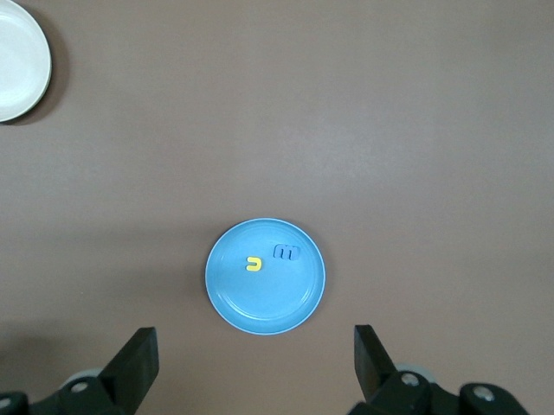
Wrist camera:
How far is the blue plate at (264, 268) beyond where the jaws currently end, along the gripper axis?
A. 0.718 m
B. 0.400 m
B
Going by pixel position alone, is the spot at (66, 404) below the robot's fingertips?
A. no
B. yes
B
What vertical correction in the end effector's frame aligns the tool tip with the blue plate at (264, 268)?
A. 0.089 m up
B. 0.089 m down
B
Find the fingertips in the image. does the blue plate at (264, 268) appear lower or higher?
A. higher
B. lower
A
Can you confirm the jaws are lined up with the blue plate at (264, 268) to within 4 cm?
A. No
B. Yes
A
